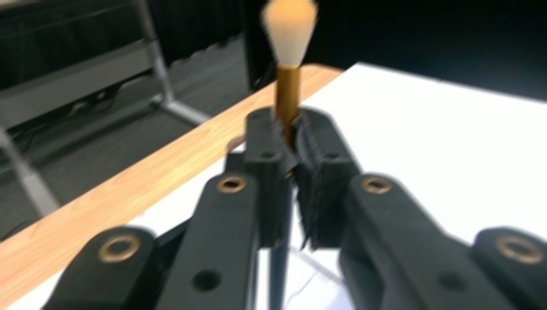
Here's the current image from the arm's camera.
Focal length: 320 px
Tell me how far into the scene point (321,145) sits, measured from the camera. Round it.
Close to 9 cm.
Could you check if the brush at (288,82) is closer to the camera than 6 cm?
Nope
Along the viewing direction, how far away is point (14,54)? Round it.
I'd estimate 129 cm.
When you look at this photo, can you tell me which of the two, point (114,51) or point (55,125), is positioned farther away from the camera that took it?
Point (55,125) is further.
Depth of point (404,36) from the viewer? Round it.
Point (404,36) sits about 82 cm away.
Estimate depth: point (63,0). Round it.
It's 80 cm away.
